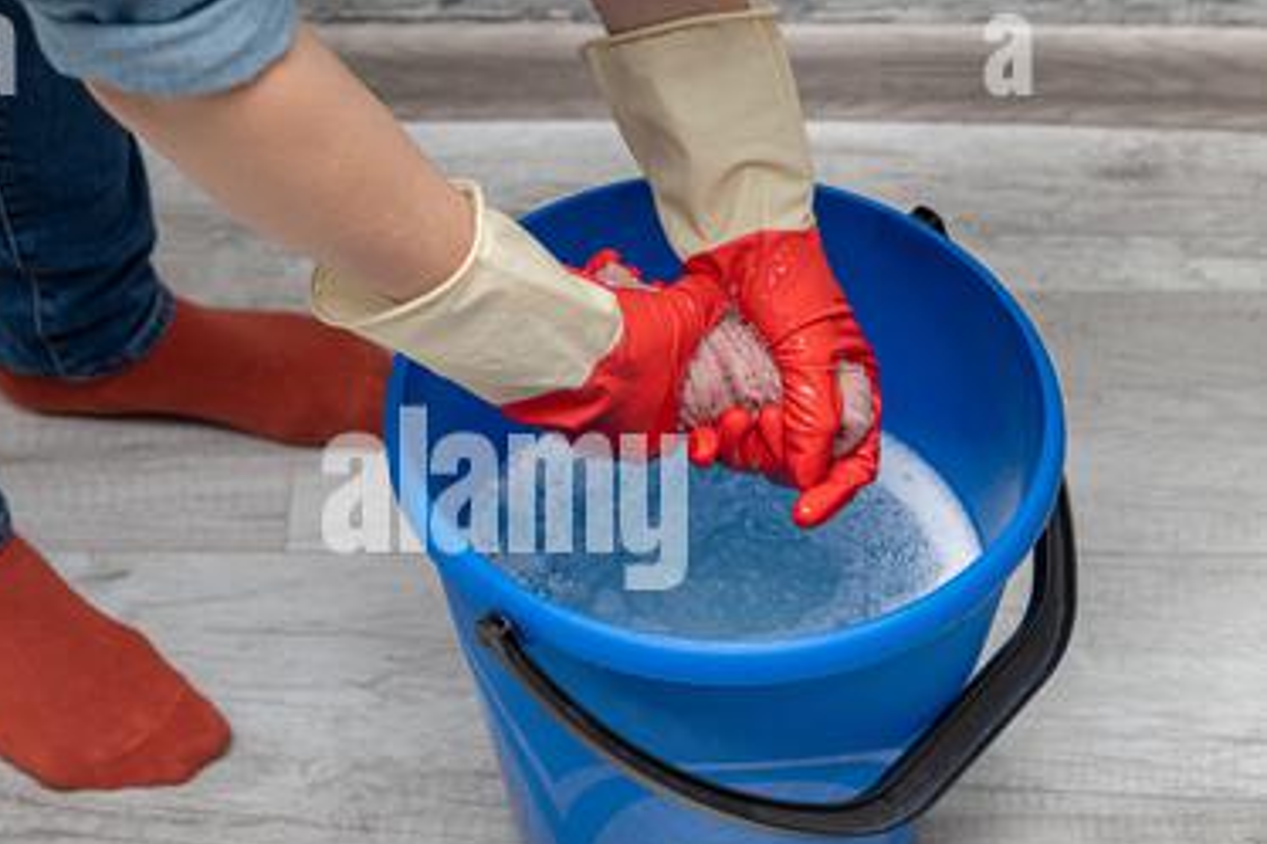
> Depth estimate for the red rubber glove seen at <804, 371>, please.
approx. 4.4ft
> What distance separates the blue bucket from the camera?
approx. 4.3ft
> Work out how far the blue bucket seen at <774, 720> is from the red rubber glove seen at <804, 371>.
approx. 0.5ft
